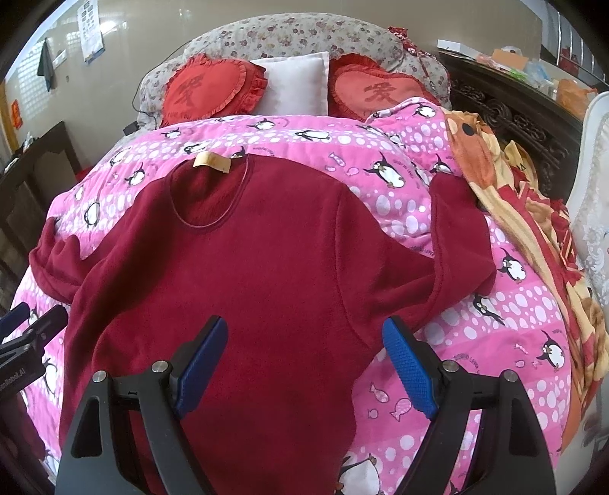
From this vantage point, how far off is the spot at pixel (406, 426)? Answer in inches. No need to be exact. 6 in
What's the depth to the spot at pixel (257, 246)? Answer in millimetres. 219 mm
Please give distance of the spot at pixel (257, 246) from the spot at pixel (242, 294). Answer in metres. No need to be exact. 0.05 m
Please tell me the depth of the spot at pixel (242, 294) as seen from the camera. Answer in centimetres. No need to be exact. 20 cm
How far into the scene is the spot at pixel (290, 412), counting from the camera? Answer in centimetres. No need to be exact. 14 cm
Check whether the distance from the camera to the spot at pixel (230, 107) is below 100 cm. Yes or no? Yes
